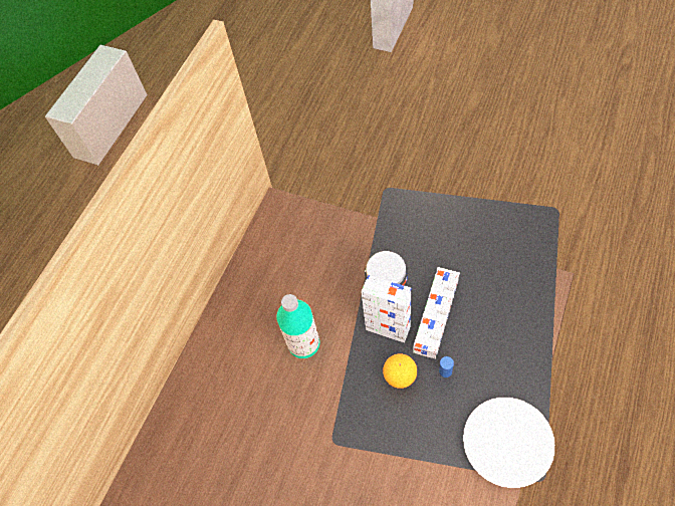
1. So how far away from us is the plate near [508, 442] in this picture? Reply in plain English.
The plate near [508, 442] sits about 127 centimeters away.
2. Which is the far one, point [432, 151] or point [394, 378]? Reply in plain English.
Point [432, 151], it's more distant.
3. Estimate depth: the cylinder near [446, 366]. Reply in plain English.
It's roughly 131 centimeters from the lens.
